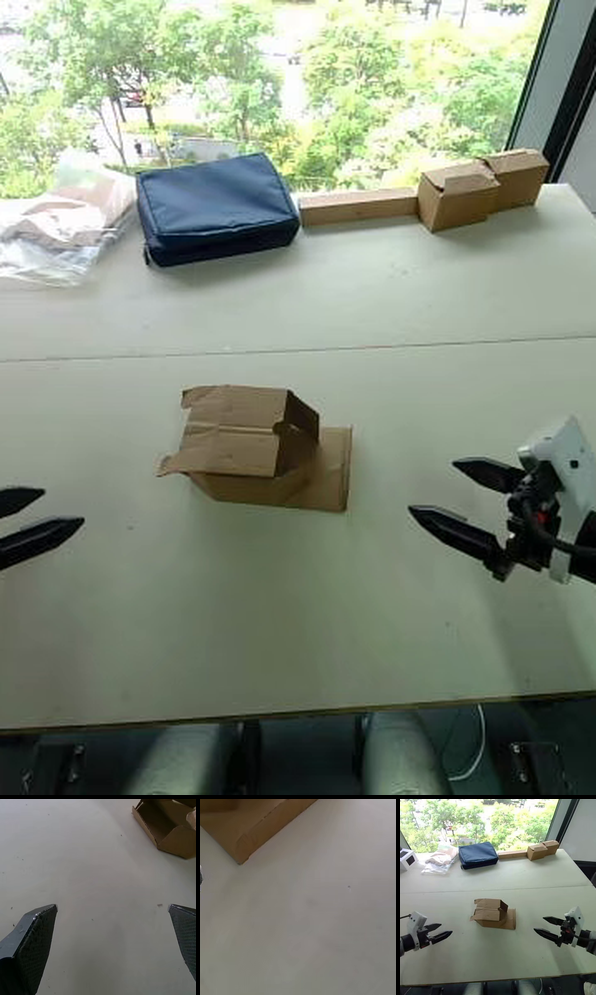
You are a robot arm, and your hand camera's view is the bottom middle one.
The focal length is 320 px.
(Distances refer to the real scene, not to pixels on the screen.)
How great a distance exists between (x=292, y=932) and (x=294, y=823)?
0.075 meters

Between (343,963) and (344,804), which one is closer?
(343,963)

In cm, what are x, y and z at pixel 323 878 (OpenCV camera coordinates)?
(1.4, -1.1, 17.3)

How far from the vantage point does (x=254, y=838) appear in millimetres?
193

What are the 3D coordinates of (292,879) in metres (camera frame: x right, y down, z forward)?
(-0.003, -0.010, 0.178)

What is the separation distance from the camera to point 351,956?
0.479 ft

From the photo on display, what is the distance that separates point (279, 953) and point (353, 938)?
36mm

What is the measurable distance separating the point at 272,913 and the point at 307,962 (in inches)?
1.32

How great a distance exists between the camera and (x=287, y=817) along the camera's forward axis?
19.9 cm

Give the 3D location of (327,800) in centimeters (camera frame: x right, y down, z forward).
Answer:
(2.0, -6.4, 20.2)

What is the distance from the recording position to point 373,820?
0.184 meters

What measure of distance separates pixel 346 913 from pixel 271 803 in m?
0.099

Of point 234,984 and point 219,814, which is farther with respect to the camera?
point 219,814

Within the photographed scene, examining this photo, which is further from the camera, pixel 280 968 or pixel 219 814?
pixel 219 814

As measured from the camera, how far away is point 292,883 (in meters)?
0.176

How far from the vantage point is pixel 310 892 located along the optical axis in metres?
0.170

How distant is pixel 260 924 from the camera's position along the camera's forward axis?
0.169 m

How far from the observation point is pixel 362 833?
181 mm

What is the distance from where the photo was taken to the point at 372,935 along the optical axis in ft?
0.483

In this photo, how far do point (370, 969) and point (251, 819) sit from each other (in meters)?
0.124
